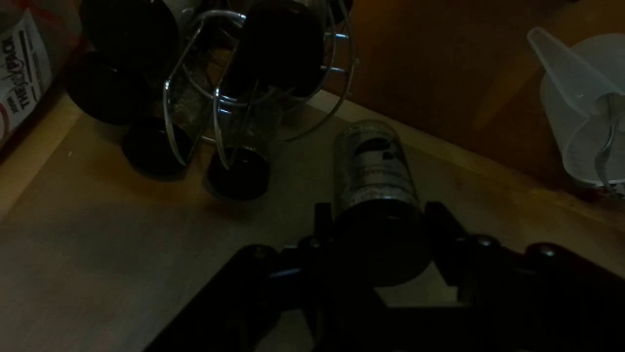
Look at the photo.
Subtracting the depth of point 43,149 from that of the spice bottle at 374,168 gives -10.5cm.
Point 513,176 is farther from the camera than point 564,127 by 12.3cm.
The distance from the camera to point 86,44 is 31.9cm.
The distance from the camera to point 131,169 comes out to 29.6cm.
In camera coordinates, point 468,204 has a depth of 45.5cm.
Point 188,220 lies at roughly 29.2cm from the camera.
